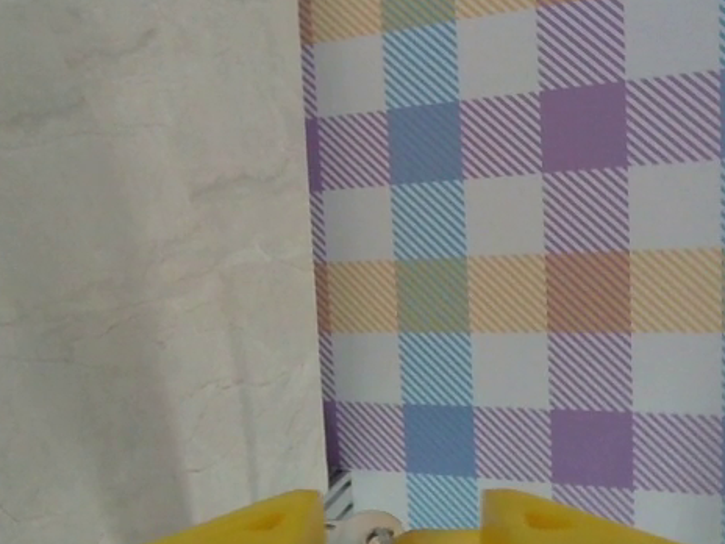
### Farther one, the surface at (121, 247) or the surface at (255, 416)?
the surface at (255, 416)

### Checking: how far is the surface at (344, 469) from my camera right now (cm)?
77.9 cm

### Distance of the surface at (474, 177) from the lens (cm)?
69.0 cm

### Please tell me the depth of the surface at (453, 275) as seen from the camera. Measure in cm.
70.8 cm

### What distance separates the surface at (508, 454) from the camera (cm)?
69.9 cm

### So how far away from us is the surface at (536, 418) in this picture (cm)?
68.4 cm

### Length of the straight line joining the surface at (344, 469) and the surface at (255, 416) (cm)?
24.3 cm

